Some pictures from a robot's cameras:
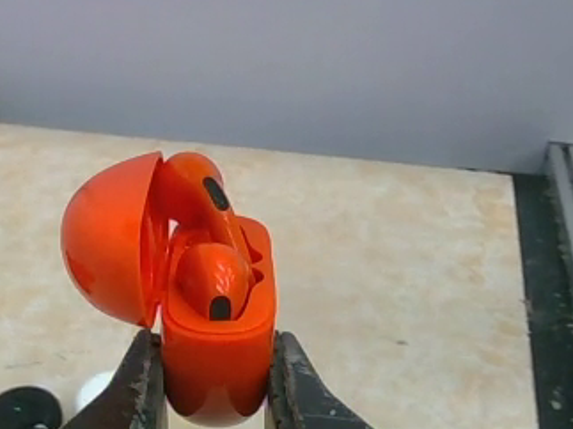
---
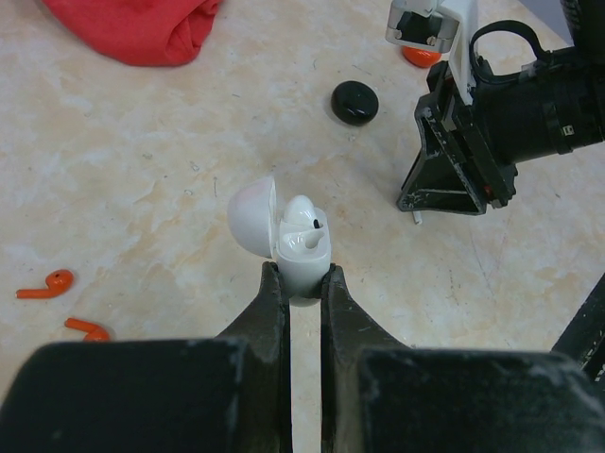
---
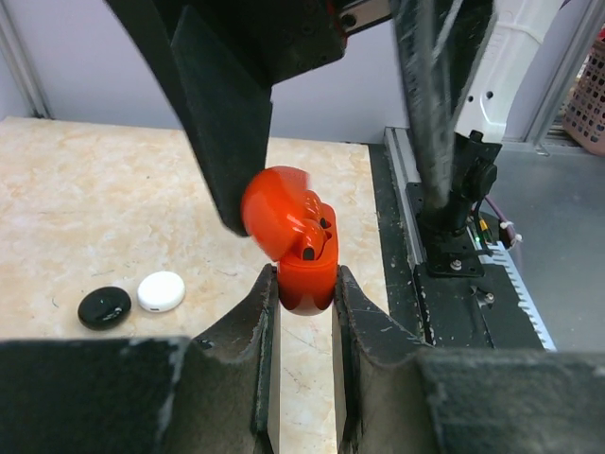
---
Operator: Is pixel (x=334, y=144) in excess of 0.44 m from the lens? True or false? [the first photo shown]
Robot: true
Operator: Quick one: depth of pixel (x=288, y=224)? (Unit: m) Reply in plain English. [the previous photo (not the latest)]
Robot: I'd say 0.141 m.
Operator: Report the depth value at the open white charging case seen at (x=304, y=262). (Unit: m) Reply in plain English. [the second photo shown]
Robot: Somewhere near 0.128 m.
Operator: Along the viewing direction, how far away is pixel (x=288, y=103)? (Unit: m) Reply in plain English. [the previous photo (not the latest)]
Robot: 0.365 m from the camera.
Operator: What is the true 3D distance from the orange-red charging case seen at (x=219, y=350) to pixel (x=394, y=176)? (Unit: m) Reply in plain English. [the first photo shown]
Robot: The distance is about 0.608 m.
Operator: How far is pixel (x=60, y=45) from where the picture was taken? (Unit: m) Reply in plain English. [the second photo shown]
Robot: Estimated at 0.327 m.
